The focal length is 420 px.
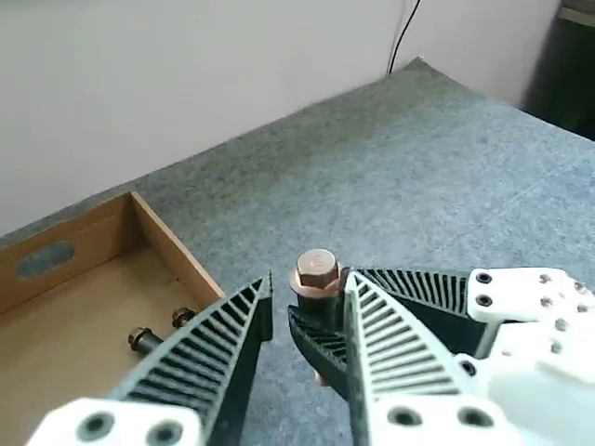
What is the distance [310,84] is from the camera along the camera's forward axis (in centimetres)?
59.7

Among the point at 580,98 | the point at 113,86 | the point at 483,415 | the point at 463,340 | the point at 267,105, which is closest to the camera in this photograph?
the point at 483,415

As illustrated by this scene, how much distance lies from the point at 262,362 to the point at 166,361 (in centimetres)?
26.5

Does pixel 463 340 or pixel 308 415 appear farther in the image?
pixel 308 415

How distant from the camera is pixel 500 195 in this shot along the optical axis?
49.2 centimetres

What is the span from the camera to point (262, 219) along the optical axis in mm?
464

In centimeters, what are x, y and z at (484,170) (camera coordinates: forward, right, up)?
(52.6, 23.5, 6.5)

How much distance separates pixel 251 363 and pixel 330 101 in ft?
1.956

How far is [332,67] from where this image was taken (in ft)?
1.979

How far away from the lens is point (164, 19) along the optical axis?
423 millimetres

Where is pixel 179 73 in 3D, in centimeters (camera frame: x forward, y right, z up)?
(46.7, -13.0, 16.5)

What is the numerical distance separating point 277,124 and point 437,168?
0.232 metres

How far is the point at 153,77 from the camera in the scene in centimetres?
45.1

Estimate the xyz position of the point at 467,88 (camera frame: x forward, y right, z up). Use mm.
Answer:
(685, 277, 218)

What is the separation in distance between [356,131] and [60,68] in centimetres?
36.5

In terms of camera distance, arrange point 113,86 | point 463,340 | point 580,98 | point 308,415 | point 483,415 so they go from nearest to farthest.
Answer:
point 483,415 < point 463,340 < point 308,415 < point 113,86 < point 580,98

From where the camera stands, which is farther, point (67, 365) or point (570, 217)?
point (570, 217)

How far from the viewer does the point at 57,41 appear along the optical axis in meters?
0.375

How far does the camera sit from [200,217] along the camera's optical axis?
468mm

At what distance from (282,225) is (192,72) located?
20.1cm

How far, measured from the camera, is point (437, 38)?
70.7 cm

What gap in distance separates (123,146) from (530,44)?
88.3 cm
